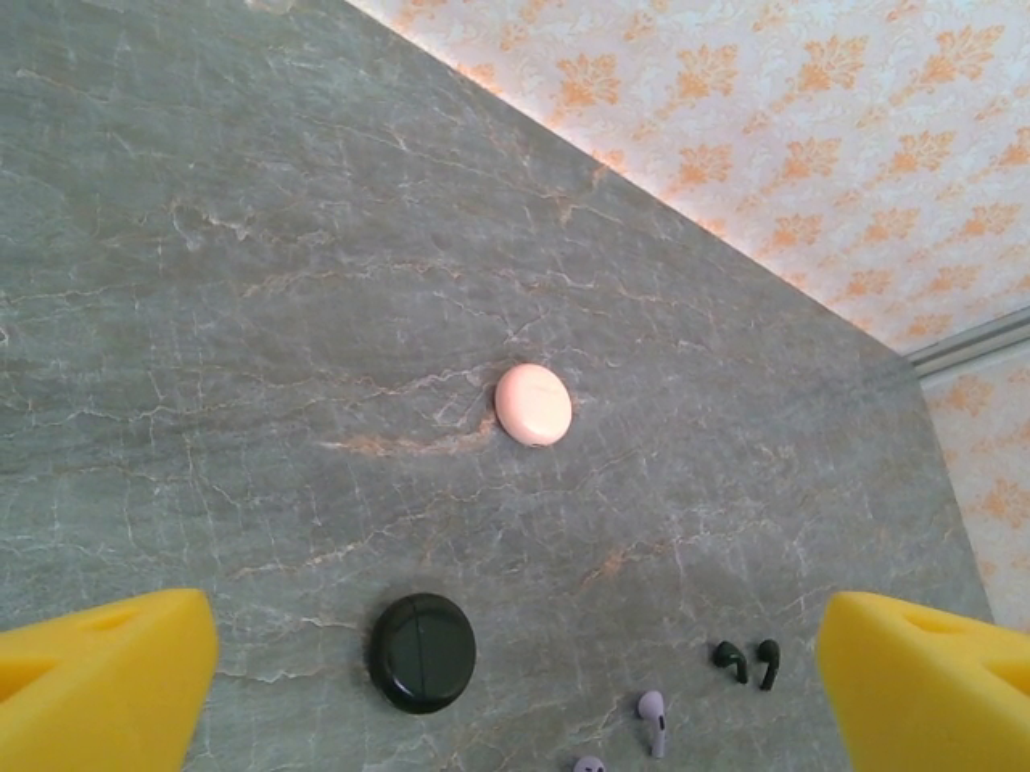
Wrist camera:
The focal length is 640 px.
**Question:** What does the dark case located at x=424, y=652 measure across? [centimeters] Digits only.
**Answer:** 4.8

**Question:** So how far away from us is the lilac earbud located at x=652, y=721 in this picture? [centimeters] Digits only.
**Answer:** 34.1

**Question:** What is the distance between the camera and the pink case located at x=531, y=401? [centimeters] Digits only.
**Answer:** 36.2

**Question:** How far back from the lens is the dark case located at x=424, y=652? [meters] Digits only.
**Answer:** 0.269

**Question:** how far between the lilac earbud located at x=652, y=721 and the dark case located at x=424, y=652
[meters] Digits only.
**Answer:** 0.152

